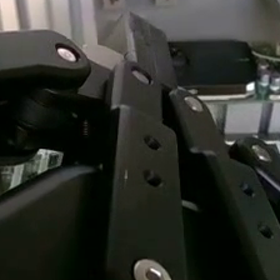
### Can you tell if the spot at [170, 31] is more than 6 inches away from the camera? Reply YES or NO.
YES

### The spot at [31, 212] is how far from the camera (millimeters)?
Roughly 77 millimeters

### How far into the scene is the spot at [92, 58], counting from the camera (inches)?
Roughly 5.2 inches

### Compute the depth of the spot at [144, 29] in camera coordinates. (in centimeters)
Roughly 15.3 centimeters

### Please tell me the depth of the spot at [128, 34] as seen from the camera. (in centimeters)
Roughly 14.5 centimeters

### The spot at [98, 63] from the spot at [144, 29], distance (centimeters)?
Roughly 3.0 centimeters

